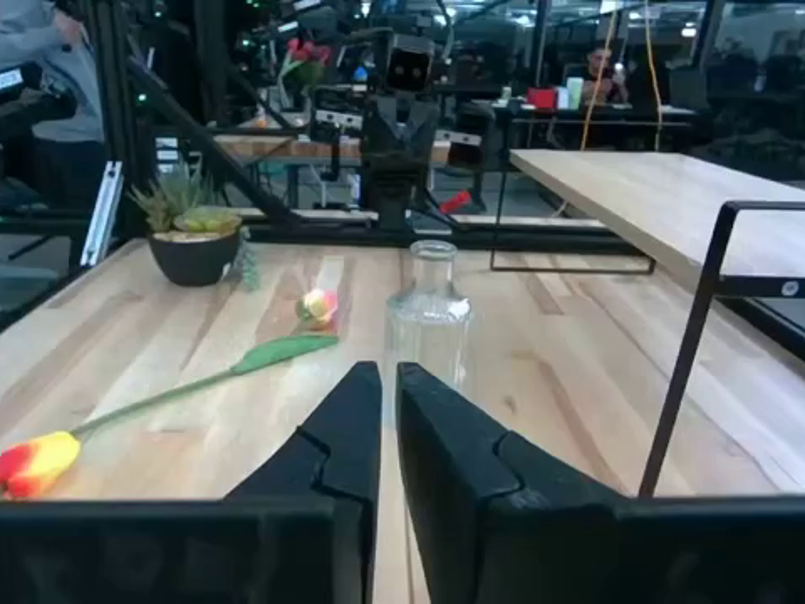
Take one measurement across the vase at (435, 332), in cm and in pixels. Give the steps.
True size ≈ 5.4 cm
Edge pixels: (385, 331), (468, 334)
Size in the image = √((468 − 385)² + (334 − 331)²) = 83 px
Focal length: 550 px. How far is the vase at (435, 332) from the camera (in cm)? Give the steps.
Depth = focal length × true size ÷ size in the image = 550 × 5.4 ÷ 83 = 35.8 cm
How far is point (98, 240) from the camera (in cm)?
67.7
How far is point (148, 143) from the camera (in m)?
0.715
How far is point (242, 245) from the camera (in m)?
0.630
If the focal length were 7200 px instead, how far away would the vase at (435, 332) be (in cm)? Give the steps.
Depth = focal length × true size ÷ size in the image = 7200 × 5.4 ÷ 83 = 468.4 cm
